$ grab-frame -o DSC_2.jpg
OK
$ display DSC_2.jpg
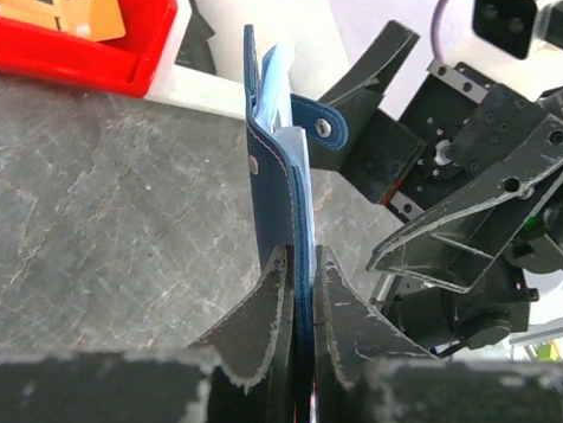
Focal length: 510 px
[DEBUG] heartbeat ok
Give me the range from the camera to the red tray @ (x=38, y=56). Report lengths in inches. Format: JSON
{"value_in": 11.6}
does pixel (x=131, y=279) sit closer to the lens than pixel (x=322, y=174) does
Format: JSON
{"value": true}
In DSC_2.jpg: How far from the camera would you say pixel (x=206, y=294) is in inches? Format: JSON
{"value_in": 14.8}
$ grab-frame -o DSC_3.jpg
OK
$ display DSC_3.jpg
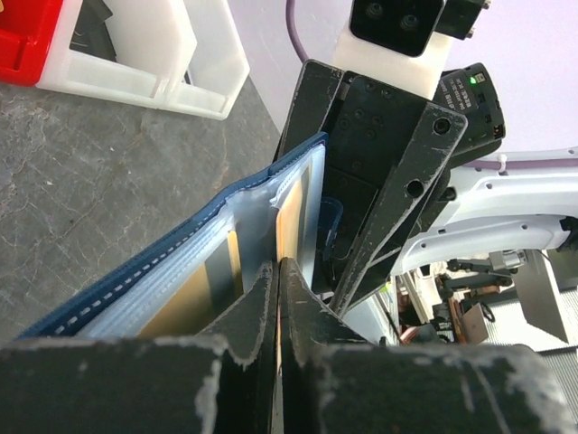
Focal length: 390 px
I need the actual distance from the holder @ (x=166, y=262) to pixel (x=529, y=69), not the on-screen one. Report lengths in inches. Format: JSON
{"value_in": 27.9}
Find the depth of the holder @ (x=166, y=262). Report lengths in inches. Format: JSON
{"value_in": 3.7}
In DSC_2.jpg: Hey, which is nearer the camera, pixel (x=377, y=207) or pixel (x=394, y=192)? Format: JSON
{"value": "pixel (x=394, y=192)"}
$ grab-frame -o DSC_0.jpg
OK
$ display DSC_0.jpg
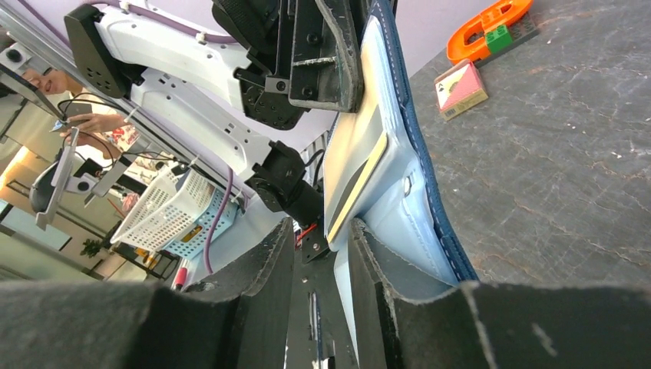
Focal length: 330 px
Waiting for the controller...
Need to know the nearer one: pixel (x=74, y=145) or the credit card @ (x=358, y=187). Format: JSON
{"value": "credit card @ (x=358, y=187)"}
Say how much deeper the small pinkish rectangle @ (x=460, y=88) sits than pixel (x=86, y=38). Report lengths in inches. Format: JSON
{"value_in": 4.8}
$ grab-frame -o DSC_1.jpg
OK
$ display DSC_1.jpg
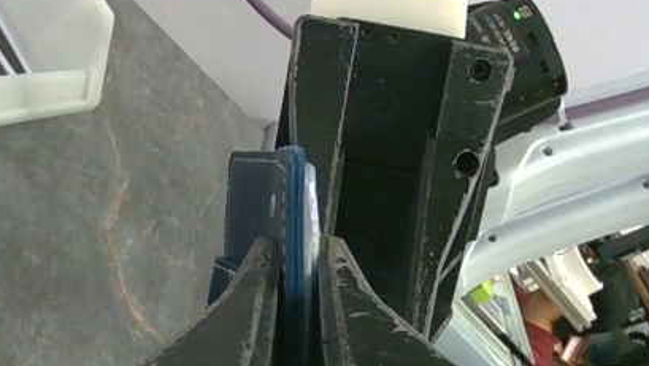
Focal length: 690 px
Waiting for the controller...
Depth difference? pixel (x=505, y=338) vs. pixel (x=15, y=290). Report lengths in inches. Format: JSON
{"value_in": 25.3}
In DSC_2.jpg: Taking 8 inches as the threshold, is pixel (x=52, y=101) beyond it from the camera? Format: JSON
{"value": true}
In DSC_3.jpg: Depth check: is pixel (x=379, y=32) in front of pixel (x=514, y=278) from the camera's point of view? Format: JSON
{"value": true}
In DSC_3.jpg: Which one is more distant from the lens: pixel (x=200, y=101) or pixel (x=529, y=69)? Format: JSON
{"value": "pixel (x=529, y=69)"}
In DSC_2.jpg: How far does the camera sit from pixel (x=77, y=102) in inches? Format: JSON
{"value_in": 13.7}
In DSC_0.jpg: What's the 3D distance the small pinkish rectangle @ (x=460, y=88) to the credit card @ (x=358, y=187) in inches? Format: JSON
{"value_in": 16.5}
